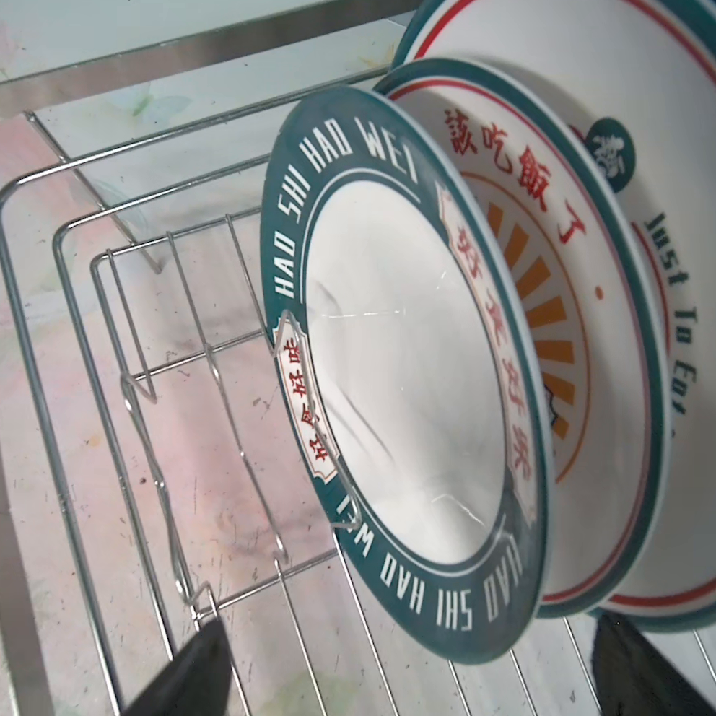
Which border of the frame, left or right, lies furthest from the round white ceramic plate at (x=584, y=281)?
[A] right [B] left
B
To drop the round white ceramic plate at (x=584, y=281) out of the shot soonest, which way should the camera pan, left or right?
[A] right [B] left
B
